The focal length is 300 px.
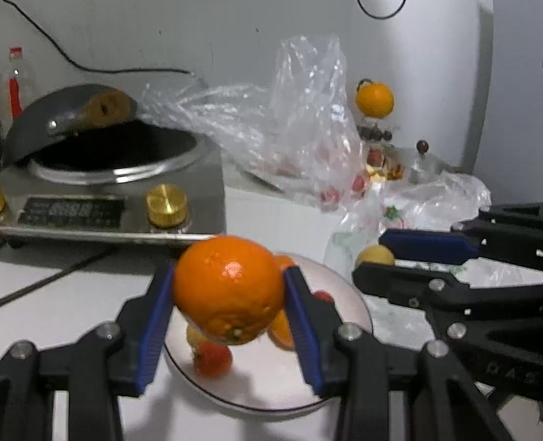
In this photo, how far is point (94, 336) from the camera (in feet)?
0.224

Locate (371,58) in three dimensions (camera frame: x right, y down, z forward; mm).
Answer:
(291, -433, 716)

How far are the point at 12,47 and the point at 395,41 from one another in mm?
1027

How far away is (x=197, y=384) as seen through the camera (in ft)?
0.567

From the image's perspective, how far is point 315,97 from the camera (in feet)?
1.404

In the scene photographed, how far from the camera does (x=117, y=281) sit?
0.284 meters

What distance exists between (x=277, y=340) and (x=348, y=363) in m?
0.183

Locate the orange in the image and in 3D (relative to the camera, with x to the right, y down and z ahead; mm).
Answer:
(228, 289), at (-14, 23, 98)

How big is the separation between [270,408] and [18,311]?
25.3cm

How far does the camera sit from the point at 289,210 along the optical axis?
0.474m

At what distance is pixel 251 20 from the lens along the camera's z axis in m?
0.593

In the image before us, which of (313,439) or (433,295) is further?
(313,439)

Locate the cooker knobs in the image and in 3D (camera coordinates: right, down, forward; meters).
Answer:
(166,197), at (-0.095, -0.021, 0.264)

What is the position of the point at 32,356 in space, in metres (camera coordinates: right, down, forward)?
(-0.060, 0.038, 0.054)

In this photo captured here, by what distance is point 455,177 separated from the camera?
17.39 inches

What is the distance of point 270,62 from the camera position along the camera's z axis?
25.86 inches

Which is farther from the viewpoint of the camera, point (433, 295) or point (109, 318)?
point (109, 318)

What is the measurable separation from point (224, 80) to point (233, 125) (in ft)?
0.784

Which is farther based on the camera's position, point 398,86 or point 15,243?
point 398,86
